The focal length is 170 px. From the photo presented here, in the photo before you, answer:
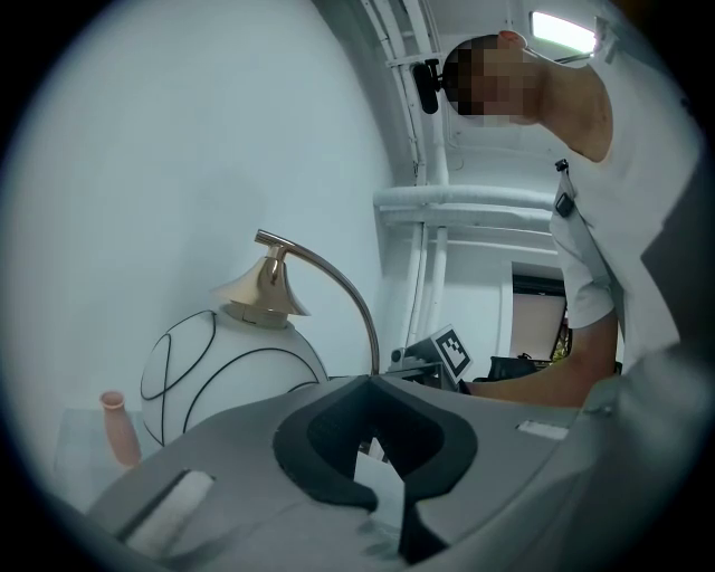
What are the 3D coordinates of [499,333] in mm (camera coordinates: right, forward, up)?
(1200, 1182, -406)

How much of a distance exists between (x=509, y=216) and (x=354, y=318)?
59.62 inches

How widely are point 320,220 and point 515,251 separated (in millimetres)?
1794

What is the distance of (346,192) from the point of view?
92.7 centimetres

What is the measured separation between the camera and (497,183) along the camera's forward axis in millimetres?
1351

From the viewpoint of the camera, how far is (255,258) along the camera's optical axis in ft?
1.574

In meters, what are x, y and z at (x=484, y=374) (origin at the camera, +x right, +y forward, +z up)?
(1.044, 1.139, -0.748)

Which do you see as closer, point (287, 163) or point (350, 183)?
point (287, 163)

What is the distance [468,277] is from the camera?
1425 millimetres

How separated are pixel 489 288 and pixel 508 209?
0.715 metres

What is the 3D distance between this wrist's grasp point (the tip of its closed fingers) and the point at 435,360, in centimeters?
12.1

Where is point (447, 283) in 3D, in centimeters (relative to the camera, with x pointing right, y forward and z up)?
(81.9, 148.6, 3.1)

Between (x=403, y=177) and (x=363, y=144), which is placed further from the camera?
(x=403, y=177)

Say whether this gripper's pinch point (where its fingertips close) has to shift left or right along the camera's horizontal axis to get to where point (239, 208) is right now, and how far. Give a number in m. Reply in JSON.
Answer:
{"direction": "left", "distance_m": 0.360}

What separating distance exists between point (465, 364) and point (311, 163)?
0.861 meters

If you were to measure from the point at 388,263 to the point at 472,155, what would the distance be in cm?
174.3

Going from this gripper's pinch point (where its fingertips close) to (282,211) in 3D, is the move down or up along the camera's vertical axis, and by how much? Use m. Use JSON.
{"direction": "up", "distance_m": 0.324}

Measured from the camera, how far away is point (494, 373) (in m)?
0.811

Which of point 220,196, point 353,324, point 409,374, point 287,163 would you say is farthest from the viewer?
point 353,324

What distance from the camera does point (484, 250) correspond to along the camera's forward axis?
4.671 ft

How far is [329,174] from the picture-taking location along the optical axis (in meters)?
0.754

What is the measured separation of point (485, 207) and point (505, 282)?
2.307ft

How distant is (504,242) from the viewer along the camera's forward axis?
136.0 cm

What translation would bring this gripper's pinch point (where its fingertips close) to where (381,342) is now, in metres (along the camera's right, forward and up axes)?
(0.190, 1.424, -0.474)

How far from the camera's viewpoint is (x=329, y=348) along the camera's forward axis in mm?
943

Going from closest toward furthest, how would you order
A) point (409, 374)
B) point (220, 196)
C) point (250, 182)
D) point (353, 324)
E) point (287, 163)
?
point (409, 374)
point (220, 196)
point (250, 182)
point (287, 163)
point (353, 324)
